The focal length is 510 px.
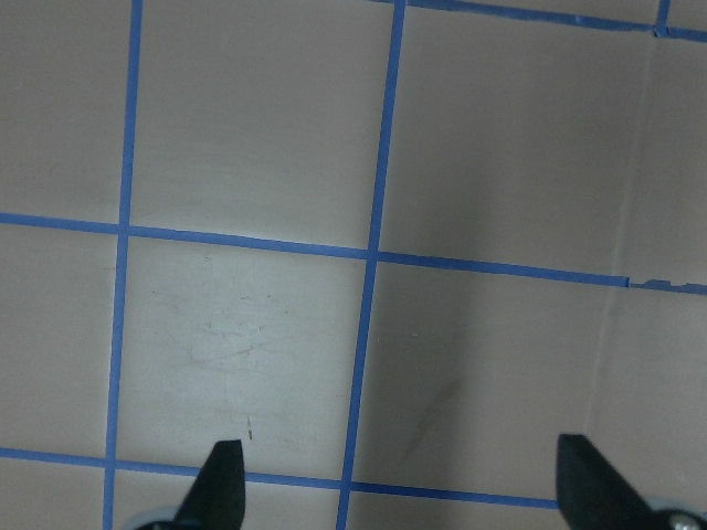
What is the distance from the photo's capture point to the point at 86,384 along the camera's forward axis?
1.658 ft

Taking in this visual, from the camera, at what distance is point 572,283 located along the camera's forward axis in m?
0.50

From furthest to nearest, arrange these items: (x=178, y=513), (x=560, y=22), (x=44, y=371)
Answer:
(x=44, y=371), (x=560, y=22), (x=178, y=513)

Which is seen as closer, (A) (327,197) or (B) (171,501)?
(A) (327,197)

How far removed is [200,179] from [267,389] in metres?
0.21

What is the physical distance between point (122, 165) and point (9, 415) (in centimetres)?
27.6

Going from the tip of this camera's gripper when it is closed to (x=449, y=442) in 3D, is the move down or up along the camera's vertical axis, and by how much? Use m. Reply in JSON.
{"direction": "down", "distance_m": 0.120}

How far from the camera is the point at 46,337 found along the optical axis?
1.637ft

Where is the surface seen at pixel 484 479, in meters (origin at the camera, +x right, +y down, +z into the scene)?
(0.131, 0.218, 0.525)

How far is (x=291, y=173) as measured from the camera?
48.5 cm

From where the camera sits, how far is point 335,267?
1.628ft

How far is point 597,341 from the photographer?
51.0 centimetres

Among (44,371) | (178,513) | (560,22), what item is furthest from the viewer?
(44,371)

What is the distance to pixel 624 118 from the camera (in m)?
0.48

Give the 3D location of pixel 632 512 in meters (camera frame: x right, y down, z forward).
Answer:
(0.059, 0.053, 0.110)

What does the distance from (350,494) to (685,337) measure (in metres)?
0.37

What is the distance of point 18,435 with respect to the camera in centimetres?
51.0

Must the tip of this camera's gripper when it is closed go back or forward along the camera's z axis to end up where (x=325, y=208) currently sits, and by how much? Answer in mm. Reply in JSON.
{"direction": "forward", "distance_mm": 329}

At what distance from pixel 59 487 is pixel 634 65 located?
69.9 centimetres

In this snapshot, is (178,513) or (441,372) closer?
(178,513)

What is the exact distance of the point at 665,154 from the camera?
1.605 feet

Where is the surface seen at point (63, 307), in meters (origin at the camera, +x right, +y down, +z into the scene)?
(-0.284, 0.039, 0.496)

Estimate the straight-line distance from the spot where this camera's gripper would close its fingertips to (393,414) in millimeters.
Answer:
367

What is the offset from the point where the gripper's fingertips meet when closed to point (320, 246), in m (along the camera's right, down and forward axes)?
(-0.047, -0.077, 0.333)

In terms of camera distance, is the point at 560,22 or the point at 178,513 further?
the point at 560,22

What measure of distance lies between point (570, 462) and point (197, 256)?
41.9cm

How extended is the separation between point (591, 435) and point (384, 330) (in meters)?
0.24
